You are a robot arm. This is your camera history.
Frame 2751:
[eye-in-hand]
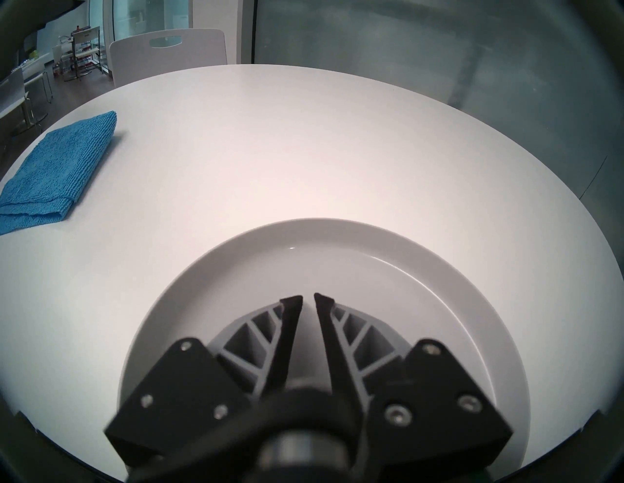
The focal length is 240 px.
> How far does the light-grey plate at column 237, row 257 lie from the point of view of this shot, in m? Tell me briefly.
Close to 0.140 m.
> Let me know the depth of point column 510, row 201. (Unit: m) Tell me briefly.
Looks like 0.264 m.
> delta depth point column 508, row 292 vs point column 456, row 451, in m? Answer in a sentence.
That's about 0.127 m.
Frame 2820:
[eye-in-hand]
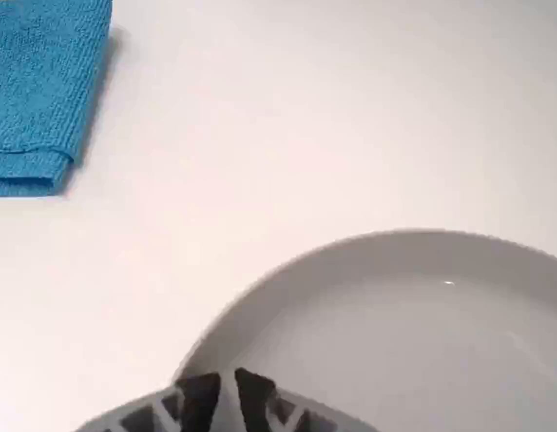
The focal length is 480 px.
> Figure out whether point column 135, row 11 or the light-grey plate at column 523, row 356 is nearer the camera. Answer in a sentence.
It's the light-grey plate at column 523, row 356.
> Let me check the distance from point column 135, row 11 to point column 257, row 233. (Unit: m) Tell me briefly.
About 0.211 m apart.
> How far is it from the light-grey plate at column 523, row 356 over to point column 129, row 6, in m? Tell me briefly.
Close to 0.309 m.
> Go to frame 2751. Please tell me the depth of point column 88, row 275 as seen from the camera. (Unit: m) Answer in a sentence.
It's roughly 0.125 m from the lens.
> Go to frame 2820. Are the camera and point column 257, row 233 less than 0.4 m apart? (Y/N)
Y.
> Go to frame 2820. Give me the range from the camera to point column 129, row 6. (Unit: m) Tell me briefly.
Around 0.317 m.
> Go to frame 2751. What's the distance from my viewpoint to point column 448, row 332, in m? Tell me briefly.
Estimated at 0.129 m.
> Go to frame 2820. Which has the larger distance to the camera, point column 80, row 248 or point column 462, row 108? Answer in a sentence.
I'd go with point column 462, row 108.
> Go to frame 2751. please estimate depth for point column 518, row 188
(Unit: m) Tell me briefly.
Close to 0.298 m.
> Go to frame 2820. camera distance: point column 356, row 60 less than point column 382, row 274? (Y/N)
N.
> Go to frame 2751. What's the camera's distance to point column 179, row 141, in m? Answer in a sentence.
It's about 0.244 m away.
